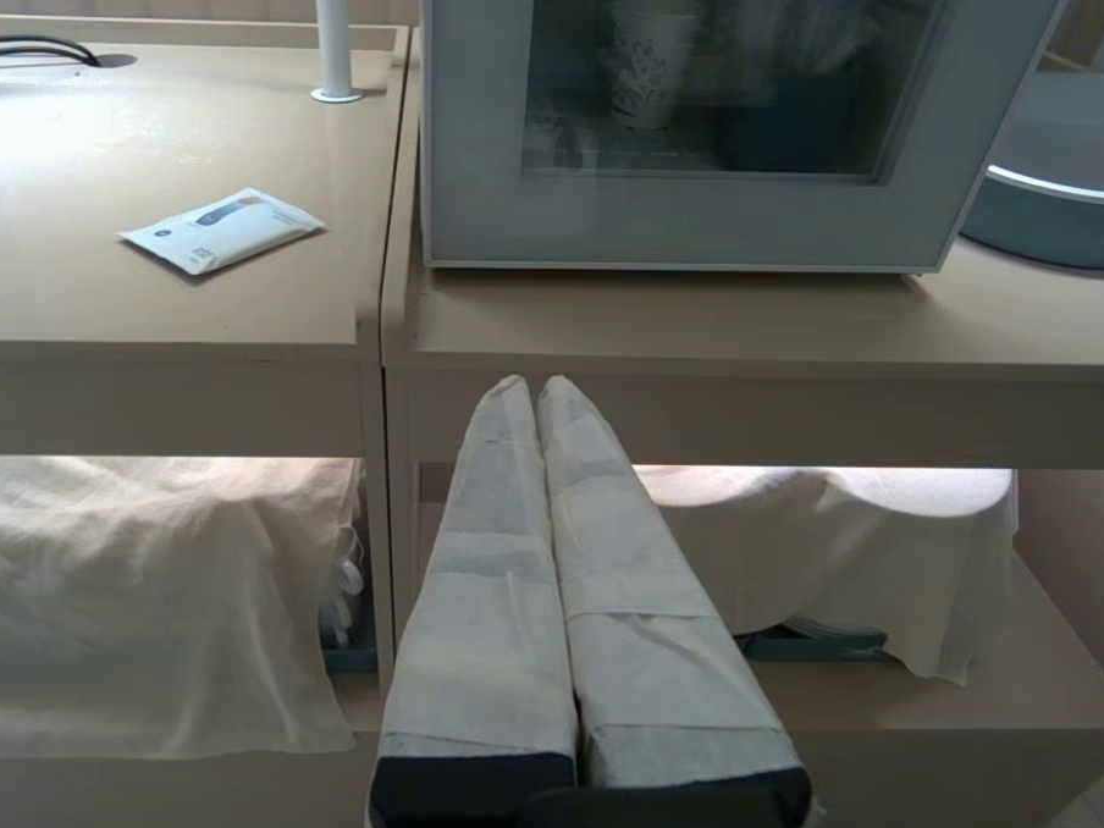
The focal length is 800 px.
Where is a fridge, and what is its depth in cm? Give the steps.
Location: (465, 147)
Edges: (424, 137), (997, 137)
Apparent size = 997 - 424 = 573 px
Physical size ~ 37.5 cm
Distance = focal length * physical size / apparent size = 800 * 37.5 / 573 = 52.4 cm
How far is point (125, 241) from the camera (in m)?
0.600
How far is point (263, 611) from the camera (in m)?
0.810
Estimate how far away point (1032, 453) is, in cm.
59.1
